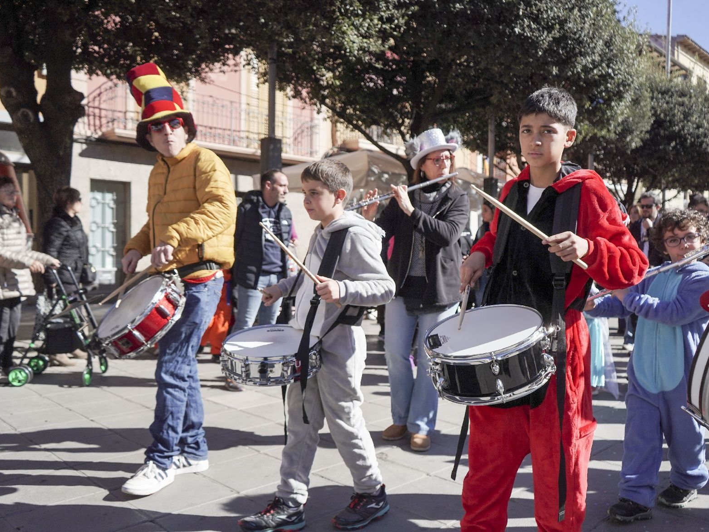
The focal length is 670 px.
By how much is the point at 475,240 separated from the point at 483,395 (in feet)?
29.1

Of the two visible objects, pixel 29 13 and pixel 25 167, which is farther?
pixel 25 167

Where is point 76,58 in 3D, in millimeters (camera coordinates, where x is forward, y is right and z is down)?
(9752, -3998, -2974)

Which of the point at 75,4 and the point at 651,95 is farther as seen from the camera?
the point at 651,95

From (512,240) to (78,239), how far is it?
5.55 meters

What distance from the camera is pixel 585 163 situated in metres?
24.2

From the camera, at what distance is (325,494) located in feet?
11.5

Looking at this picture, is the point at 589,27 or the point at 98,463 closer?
the point at 98,463

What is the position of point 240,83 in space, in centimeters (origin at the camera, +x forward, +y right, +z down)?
(2023, -342, -545)

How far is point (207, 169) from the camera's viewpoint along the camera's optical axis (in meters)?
3.59

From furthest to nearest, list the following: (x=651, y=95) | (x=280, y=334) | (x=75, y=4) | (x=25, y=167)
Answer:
(x=651, y=95)
(x=25, y=167)
(x=75, y=4)
(x=280, y=334)

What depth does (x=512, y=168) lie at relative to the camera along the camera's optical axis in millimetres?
23418

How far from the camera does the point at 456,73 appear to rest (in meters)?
11.4

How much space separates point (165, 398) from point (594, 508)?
2240mm

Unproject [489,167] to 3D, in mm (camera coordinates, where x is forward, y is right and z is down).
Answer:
(12955, 2614, -1901)

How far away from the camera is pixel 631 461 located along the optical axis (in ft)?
10.6

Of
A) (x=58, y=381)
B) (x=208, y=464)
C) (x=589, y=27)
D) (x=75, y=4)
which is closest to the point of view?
(x=208, y=464)

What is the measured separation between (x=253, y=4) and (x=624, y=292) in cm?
646

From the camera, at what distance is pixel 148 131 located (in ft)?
12.2

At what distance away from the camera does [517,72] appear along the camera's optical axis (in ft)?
35.9

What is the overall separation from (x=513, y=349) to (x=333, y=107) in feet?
39.0

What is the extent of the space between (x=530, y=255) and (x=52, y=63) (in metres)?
8.42

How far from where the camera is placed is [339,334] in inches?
122
